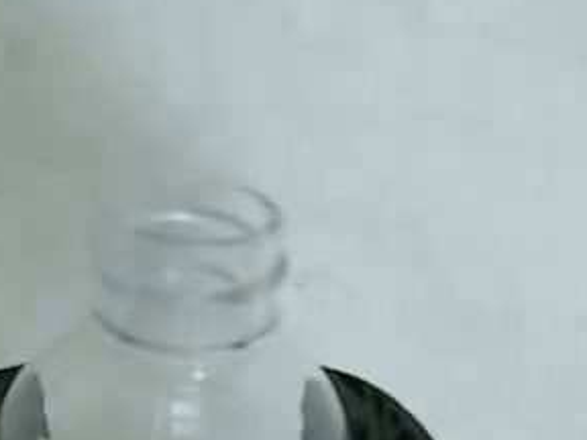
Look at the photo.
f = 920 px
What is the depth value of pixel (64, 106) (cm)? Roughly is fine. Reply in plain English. I'd estimate 14 cm.
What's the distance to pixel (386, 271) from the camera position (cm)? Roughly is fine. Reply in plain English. About 15 cm.
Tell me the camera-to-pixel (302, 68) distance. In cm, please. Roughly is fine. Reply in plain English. Close to 14 cm.
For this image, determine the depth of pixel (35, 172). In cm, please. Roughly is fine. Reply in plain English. 14 cm from the camera.
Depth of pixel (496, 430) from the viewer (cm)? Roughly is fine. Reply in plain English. I'd say 16 cm.
